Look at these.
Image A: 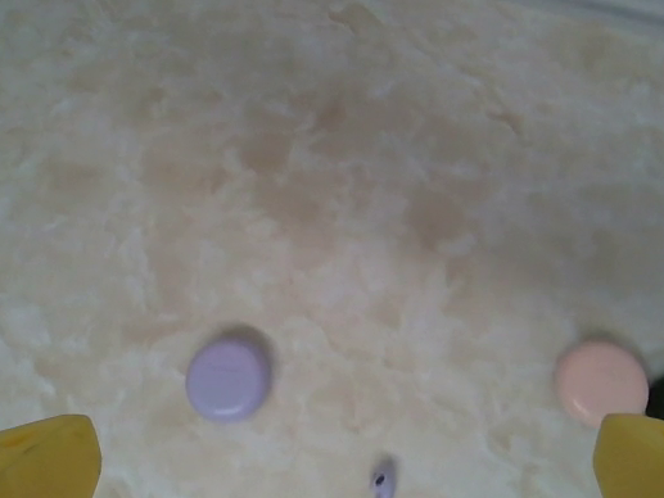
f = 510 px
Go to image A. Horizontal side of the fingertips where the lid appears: left
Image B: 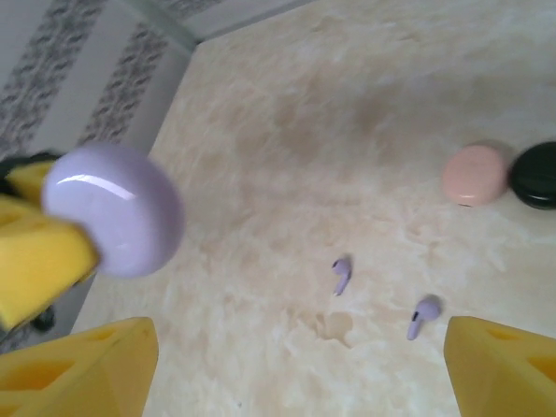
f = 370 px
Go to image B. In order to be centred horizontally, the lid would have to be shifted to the left.
